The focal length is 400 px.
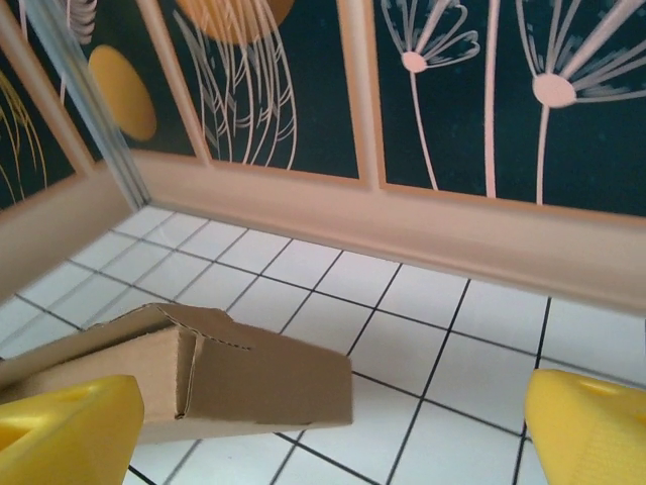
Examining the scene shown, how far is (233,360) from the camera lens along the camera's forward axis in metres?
0.221

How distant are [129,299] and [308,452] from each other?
1.311 feet

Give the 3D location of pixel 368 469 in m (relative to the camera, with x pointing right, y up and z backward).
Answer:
(0.044, -0.213, -0.380)

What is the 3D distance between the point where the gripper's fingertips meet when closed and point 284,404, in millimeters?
170

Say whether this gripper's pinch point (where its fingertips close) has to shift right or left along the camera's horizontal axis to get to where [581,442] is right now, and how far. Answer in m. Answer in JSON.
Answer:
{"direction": "right", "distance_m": 0.046}

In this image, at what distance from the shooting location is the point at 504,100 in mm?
429

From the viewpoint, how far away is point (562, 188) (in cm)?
45.2

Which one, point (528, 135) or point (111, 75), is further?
point (111, 75)

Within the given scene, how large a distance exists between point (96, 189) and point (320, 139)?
558 mm

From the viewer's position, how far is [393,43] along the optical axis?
1.490ft

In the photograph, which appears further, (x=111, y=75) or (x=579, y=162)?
(x=111, y=75)

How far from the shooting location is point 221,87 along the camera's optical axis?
62.5 centimetres

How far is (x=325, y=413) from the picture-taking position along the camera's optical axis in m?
0.282

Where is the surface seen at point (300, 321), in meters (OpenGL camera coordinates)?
(-0.030, -0.102, -0.543)

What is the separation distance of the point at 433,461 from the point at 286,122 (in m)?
0.479

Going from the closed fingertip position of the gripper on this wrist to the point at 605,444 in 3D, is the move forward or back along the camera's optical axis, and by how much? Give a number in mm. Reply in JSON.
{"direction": "back", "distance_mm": 25}

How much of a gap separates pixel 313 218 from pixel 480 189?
28.9 centimetres

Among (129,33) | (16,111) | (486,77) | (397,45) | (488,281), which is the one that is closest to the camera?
(486,77)

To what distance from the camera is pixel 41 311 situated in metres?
0.651

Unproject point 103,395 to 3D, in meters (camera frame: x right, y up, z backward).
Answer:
(-0.045, -0.030, -0.080)

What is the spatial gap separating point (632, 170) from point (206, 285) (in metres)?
0.571

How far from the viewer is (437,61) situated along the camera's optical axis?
0.440 meters

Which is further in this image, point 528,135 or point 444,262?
point 444,262

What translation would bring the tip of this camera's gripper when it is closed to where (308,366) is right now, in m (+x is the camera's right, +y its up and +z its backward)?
(-0.012, -0.049, -0.184)

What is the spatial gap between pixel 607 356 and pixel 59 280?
0.838 metres

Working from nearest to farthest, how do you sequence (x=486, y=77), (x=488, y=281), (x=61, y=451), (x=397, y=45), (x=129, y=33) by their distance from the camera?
(x=61, y=451) < (x=486, y=77) < (x=397, y=45) < (x=488, y=281) < (x=129, y=33)

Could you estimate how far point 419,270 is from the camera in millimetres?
582
